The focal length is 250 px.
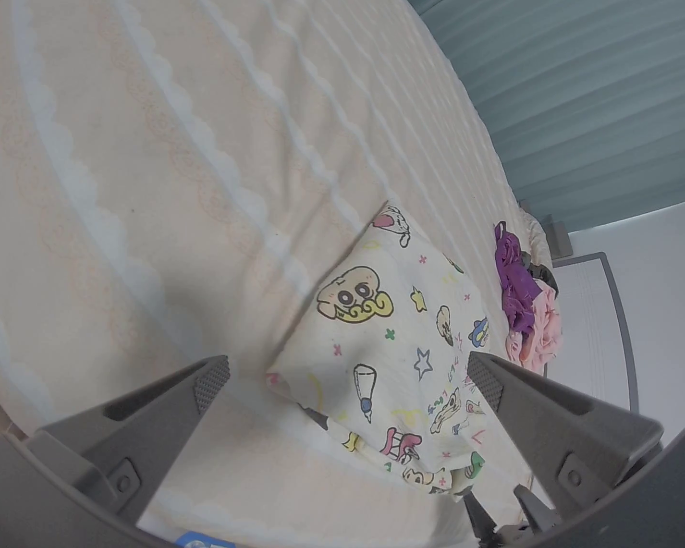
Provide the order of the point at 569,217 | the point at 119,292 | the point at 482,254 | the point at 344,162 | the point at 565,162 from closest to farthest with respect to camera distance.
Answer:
the point at 119,292 → the point at 344,162 → the point at 482,254 → the point at 565,162 → the point at 569,217

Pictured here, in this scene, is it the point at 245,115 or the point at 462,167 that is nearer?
the point at 245,115

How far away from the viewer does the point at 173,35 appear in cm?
10.4

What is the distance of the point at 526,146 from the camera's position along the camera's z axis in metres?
1.11

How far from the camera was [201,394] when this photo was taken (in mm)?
75

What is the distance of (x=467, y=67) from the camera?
3.141 ft

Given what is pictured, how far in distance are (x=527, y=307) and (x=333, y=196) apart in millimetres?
566

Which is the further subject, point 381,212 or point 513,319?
point 513,319

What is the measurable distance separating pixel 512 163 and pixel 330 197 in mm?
1572

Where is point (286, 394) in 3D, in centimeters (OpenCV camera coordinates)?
(-3.2, 7.0, 13.7)

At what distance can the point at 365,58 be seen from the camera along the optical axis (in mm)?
273

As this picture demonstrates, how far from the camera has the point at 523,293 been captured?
0.51 m

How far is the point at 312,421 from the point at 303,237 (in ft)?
0.40

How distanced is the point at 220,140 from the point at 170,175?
0.04 meters

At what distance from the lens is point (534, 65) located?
78.1 centimetres

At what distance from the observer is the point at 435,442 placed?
0.20m

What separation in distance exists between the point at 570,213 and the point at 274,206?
6.671ft

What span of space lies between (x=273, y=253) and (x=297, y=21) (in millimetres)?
266

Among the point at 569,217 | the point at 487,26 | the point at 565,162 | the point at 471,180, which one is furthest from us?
the point at 569,217

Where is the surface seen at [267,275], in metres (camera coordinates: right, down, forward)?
(-0.045, 0.002, 0.147)

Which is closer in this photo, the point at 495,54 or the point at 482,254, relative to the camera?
the point at 482,254

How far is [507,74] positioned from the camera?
0.89m

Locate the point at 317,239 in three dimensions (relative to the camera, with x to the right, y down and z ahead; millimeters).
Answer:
(-18, -24, 179)
